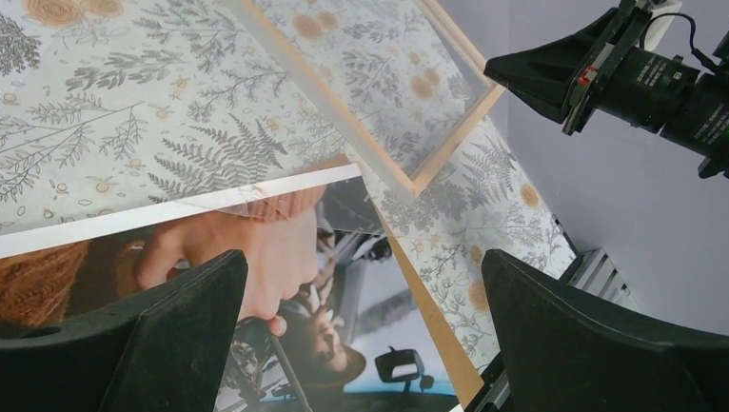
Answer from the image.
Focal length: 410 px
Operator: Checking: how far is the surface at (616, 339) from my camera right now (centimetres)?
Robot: 6.9
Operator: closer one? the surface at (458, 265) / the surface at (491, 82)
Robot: surface at (458, 265)
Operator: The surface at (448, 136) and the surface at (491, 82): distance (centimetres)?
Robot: 18.4
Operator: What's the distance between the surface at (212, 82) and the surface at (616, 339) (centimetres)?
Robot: 43.2
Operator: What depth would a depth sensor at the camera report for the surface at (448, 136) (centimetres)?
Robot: 57.3
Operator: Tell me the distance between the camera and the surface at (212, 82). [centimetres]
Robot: 42.2
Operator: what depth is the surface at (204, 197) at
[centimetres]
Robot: 37.0
